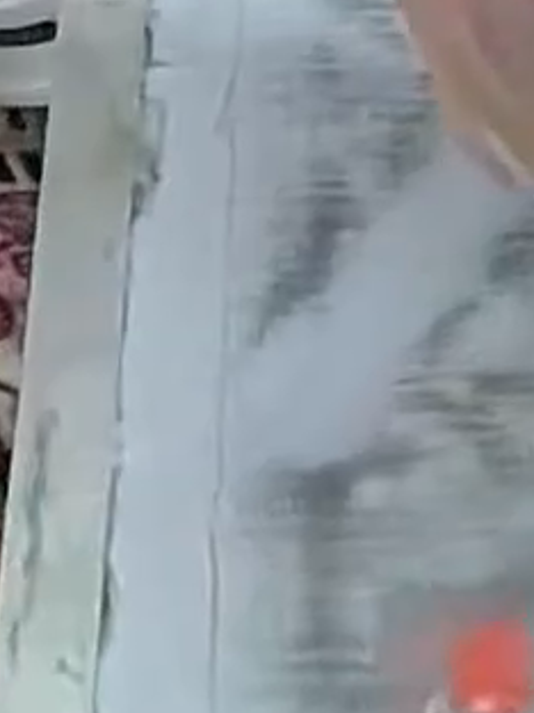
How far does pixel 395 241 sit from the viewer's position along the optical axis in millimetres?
357

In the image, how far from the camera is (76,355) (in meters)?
0.35

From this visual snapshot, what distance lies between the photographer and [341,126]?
369mm

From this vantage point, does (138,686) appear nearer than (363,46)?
Yes

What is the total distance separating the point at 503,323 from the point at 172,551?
100mm

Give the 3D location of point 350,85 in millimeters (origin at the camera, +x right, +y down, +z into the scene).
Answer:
(23, -75, 372)

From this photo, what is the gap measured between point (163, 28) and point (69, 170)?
0.05 meters

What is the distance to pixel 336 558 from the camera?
1.097ft

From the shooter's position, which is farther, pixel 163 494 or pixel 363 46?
pixel 363 46

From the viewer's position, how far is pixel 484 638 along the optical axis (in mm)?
326

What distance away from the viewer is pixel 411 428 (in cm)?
34.3

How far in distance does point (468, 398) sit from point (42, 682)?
121mm

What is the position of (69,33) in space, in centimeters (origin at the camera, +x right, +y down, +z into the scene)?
(-5.6, -9.1, 37.9)

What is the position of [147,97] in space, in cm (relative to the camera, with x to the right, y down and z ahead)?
(-3.3, -7.2, 37.6)

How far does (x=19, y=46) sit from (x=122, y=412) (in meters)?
0.24

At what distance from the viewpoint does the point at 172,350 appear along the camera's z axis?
35.0cm

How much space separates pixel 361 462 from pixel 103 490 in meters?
0.06

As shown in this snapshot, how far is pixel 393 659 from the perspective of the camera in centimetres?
32.5

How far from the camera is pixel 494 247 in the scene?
35.5cm
